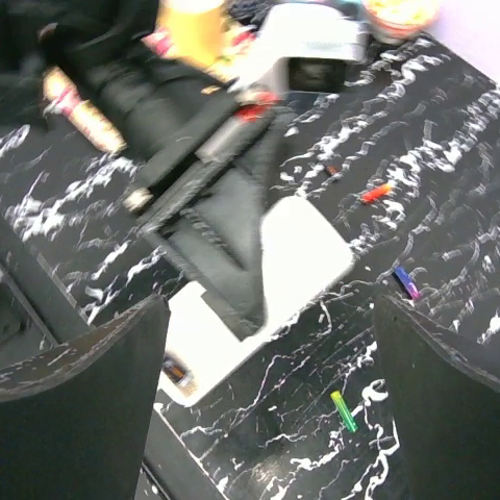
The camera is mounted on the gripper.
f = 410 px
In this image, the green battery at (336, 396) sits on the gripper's right.
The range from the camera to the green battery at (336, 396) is 43.7 cm.
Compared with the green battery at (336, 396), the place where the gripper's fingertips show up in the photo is higher.
